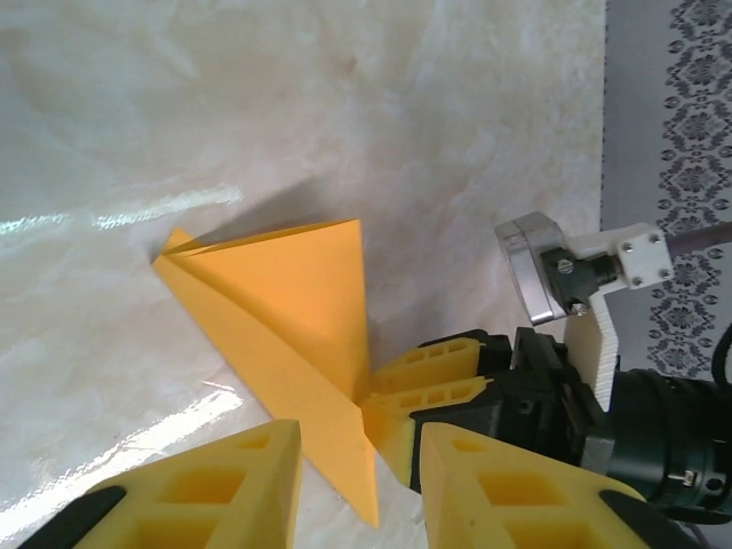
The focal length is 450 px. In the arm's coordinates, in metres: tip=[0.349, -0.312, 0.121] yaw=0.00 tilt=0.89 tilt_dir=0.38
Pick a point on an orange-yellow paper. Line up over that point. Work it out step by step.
Orange-yellow paper: at (276, 297)
Spot straight below the gripper: (144, 340)
Error right in the picture ≈ 0.047 m
Error up in the picture ≈ 0.012 m
Picture right, in the arm's axes = (cos(yaw), sin(yaw)) = (cos(0.00), sin(0.00)) = (1.000, 0.000)
Picture up, in the arm's axes = (-sin(yaw), cos(yaw)) = (0.000, 1.000)
Move = error right × picture right + error up × picture up = 0.047 × (1.000, 0.000) + 0.012 × (0.000, 1.000) = (0.047, 0.012) m
Goal = tip + move = (0.349, -0.312) + (0.047, 0.012) = (0.396, -0.300) m
Length of the move = √(0.047² + 0.012²) = 0.049 m
Lined up to begin with (within 0.02 m)? 0.049 ≥ 0.02, so no
